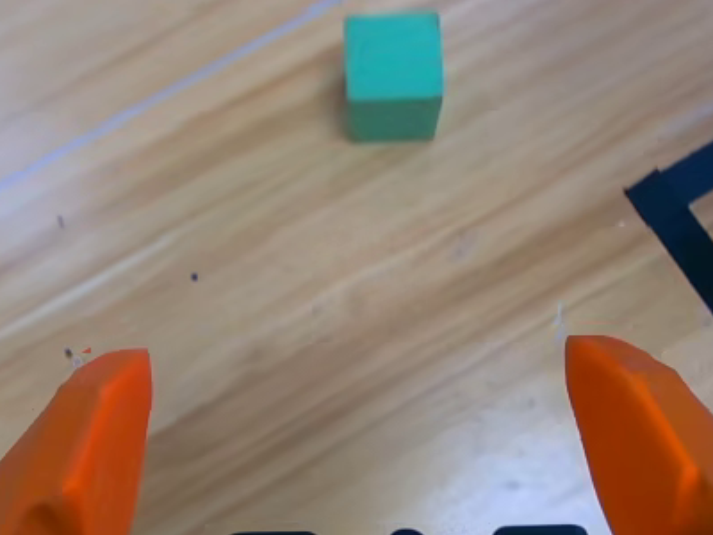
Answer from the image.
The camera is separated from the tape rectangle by 0.31 meters.
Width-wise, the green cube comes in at 0.04 meters.
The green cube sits 0.29 meters from the camera.
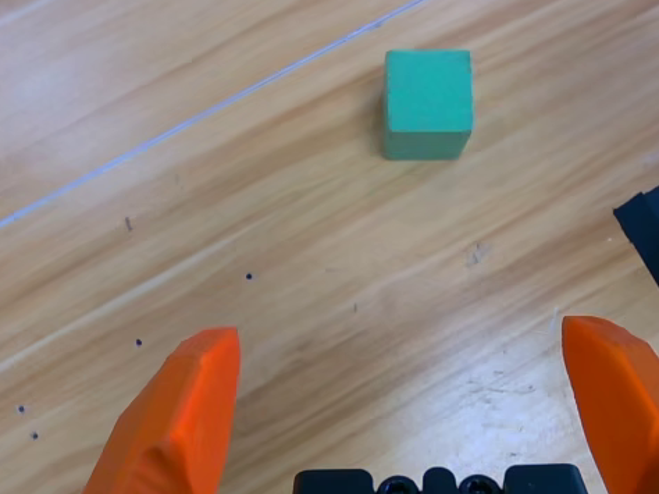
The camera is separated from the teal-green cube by 0.26 meters.
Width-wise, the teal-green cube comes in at 0.04 meters.
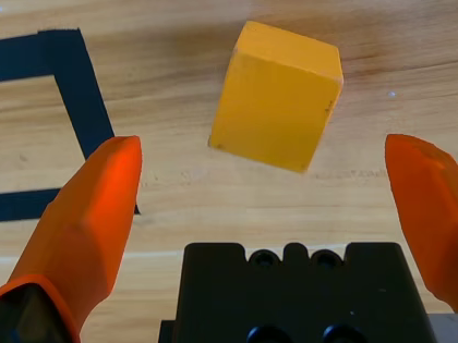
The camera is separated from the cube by 0.15 meters.
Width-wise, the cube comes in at 0.04 meters.
